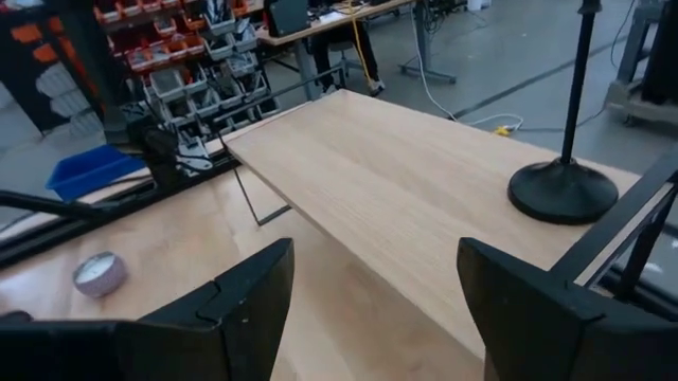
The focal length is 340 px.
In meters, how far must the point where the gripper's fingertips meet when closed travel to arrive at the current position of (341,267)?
0.332

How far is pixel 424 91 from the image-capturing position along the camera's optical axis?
9.596ft

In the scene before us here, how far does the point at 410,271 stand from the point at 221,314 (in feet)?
0.588

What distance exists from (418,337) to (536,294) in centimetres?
29.9

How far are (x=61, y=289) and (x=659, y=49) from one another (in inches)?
101.50

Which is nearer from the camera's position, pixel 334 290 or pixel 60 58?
pixel 334 290

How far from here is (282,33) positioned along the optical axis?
6.844 ft

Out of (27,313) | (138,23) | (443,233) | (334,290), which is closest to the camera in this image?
(443,233)

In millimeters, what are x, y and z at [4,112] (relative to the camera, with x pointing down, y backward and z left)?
(-864, -3724, 3683)

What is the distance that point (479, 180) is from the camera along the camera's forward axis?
0.927 feet

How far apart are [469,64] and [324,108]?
3220 mm

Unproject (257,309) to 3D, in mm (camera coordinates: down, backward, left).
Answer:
(26, -74, 18)

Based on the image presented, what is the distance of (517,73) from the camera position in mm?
2828

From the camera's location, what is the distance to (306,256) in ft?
1.509

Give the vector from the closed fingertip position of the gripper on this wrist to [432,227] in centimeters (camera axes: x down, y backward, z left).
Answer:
(0.8, -14.2, -5.7)

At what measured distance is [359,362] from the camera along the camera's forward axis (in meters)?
0.330

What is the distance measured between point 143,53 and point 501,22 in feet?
12.701

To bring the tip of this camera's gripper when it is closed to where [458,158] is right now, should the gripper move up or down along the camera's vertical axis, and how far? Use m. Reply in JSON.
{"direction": "up", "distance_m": 0.049}

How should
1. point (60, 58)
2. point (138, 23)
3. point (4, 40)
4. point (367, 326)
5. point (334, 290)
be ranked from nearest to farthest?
point (367, 326) → point (334, 290) → point (138, 23) → point (60, 58) → point (4, 40)

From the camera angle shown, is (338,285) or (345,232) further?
(338,285)

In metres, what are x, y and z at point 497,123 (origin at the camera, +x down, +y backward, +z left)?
(-0.454, -2.270, -1.044)

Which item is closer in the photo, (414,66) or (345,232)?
(345,232)

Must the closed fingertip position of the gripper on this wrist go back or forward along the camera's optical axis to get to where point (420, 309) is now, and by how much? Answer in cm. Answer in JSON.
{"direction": "forward", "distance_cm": 9.2}

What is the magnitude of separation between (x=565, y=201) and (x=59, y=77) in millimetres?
2949

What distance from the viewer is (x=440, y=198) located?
275mm

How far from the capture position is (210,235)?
540 mm

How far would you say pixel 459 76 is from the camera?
3.035m
